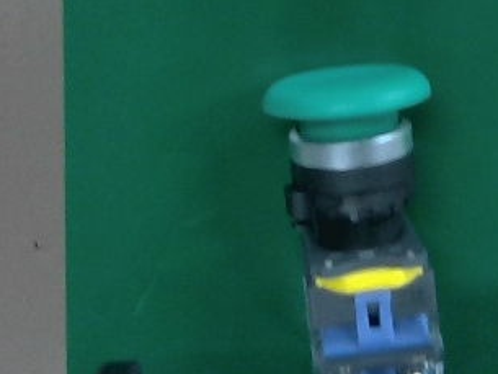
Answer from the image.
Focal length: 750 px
the green button at (351, 102) camera range (inches): 7
